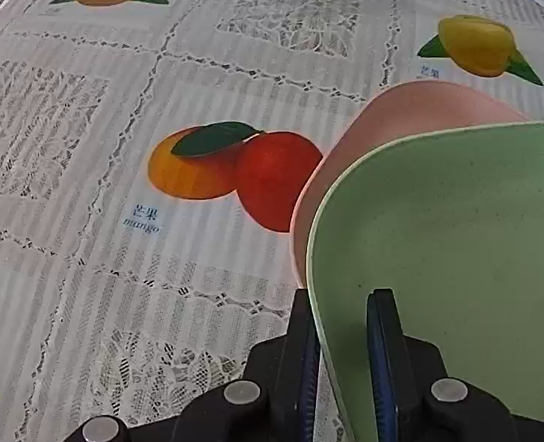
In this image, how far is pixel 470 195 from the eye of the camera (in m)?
0.143

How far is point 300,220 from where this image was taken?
17.0 centimetres

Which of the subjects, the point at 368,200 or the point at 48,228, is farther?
the point at 48,228

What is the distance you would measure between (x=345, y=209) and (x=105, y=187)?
12.7cm

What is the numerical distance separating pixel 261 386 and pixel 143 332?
107 millimetres

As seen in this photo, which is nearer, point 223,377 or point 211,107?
point 223,377

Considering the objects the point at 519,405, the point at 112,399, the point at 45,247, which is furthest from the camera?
the point at 45,247

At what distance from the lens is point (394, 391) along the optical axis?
0.078 m

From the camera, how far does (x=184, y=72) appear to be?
0.237m

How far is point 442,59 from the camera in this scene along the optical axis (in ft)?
0.808

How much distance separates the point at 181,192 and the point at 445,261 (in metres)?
0.120

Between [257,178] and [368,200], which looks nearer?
[368,200]

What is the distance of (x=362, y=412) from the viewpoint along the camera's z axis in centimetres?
10.6

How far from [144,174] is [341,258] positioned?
0.120 meters

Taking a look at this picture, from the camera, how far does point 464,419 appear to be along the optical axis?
0.068 meters

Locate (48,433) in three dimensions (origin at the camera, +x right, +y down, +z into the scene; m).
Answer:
(-0.092, 0.085, 0.155)

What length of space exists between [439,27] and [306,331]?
232mm

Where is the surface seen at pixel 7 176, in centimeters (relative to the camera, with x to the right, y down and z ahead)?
(-13.5, -2.0, 20.5)

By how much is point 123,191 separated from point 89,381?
8.6cm

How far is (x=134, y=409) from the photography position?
0.534 ft

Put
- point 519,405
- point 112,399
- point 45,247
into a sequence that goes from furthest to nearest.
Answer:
point 45,247
point 112,399
point 519,405

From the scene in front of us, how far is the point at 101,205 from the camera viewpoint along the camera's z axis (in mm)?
201

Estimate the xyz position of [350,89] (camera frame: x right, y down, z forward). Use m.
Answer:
(0.041, -0.070, 0.236)
